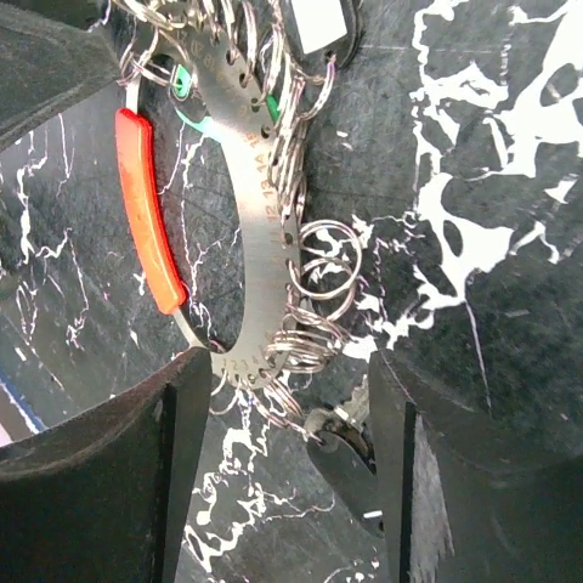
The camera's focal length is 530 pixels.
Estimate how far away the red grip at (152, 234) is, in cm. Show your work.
Real size ≈ 8.1 cm
Endpoints: (125, 109), (169, 313)
Apparent size = √((169 - 125)² + (313 - 109)²) = 209 px
Depth = focal length × real size / apparent size = 530 × 8.1 / 209 = 20.5 cm
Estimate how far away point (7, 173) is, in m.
0.279
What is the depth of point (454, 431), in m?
0.084
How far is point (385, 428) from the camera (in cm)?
11.3
